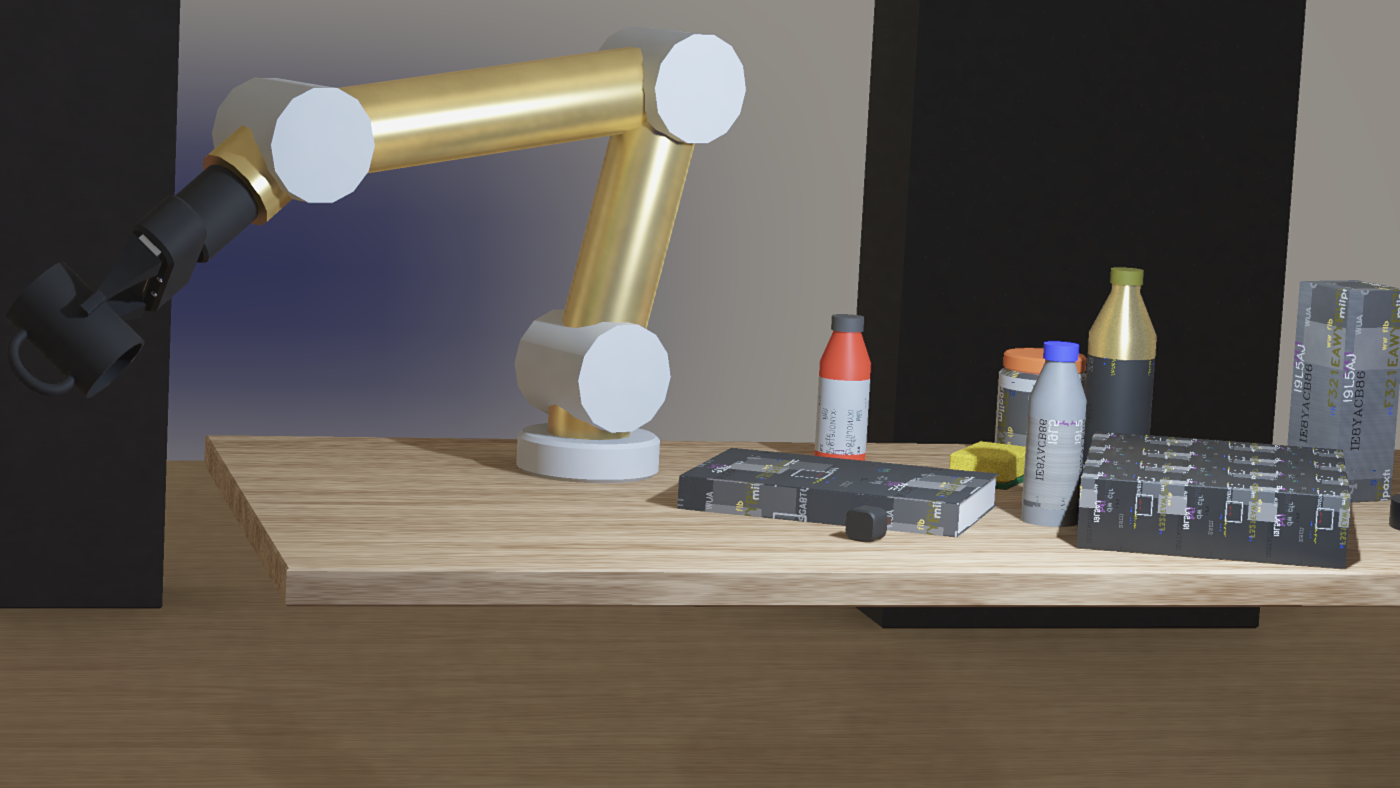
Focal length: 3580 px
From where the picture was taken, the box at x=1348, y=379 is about three hundred twenty-five centimetres away.
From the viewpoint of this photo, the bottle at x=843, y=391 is three hundred twenty-nine centimetres away.
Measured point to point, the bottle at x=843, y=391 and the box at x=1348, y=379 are forty-six centimetres apart.
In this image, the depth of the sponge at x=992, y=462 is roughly three hundred twenty-five centimetres.
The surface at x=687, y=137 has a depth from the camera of three hundred seventeen centimetres.
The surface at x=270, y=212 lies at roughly two hundred ninety-nine centimetres from the camera.
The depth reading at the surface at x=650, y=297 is three hundred twenty centimetres.
